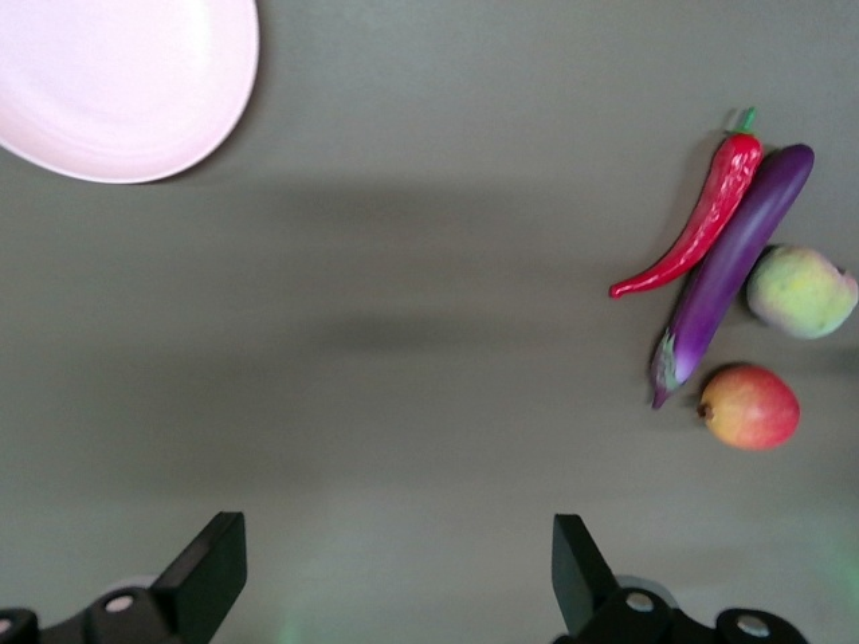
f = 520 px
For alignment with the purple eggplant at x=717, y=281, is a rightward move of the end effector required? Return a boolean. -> true
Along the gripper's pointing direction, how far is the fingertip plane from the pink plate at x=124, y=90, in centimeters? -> 18.7 centimeters
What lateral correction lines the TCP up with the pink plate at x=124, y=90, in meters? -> 0.190 meters left
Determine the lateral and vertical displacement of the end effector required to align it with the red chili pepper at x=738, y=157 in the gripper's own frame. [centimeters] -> 24.2 centimeters right / 17.1 centimeters up
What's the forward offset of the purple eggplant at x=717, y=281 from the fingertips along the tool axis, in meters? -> 0.267 meters
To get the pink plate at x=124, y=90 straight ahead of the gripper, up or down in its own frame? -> up
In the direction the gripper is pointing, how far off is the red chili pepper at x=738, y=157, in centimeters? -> 24.4 centimeters
